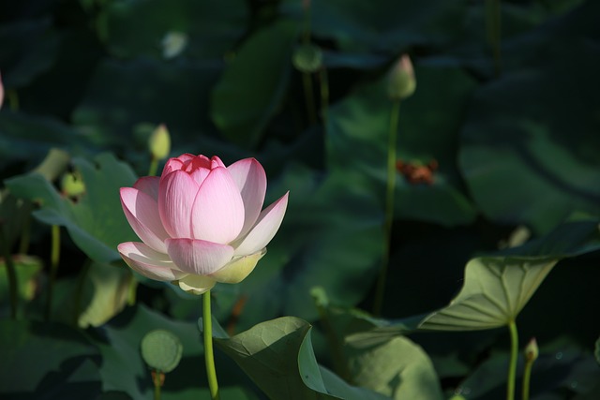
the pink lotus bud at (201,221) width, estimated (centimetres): 18
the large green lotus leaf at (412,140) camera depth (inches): 99
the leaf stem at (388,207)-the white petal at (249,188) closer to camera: white petal
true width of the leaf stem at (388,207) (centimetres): 1
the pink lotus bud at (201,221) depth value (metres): 1.39
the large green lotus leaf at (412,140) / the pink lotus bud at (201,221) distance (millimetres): 1181
